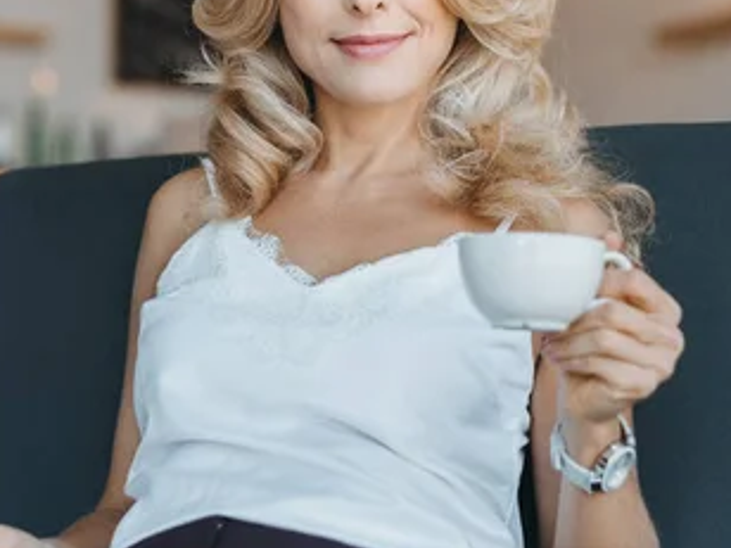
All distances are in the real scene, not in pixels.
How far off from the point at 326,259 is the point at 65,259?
480mm

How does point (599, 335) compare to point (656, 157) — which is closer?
point (599, 335)

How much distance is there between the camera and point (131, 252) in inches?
73.7

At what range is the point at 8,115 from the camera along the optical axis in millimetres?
6339

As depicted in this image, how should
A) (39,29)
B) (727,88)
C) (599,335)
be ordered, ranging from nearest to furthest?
(599,335) < (727,88) < (39,29)

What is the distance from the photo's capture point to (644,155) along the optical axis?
1.59 m

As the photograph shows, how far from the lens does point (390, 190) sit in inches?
63.4

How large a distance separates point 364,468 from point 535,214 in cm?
29

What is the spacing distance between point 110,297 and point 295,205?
0.33 meters

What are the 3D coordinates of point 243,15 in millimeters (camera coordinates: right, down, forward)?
(-118, -249, 1679)

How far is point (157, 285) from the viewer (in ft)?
5.41

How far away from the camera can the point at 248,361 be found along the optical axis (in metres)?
1.41

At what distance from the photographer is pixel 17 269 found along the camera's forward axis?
195 centimetres

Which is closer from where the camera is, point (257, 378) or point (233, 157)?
point (257, 378)

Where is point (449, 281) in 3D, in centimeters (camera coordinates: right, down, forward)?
(7, 1, 143)

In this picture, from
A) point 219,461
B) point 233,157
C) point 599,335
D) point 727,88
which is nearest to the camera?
point 599,335

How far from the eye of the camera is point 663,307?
1.14 meters

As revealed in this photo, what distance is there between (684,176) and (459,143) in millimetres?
207

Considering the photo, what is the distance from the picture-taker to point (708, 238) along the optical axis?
5.05ft

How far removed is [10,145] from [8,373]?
4.50 metres

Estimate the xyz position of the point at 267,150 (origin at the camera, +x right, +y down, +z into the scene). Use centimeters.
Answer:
(-9, -12, 166)

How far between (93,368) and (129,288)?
9 cm

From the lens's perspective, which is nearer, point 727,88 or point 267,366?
point 267,366
